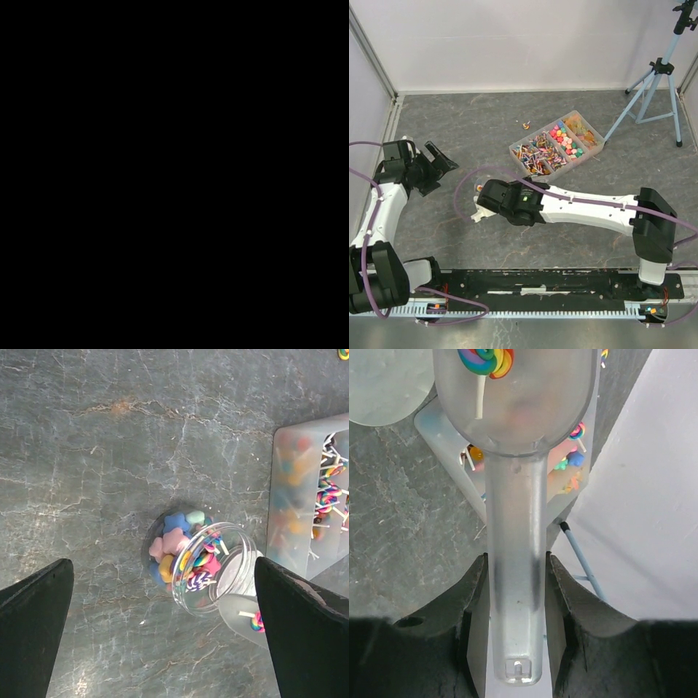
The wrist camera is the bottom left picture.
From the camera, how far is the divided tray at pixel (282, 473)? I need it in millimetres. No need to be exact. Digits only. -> 342
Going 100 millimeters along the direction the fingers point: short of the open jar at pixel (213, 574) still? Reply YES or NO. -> NO.
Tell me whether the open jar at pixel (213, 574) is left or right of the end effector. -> right
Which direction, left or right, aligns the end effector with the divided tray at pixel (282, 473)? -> right
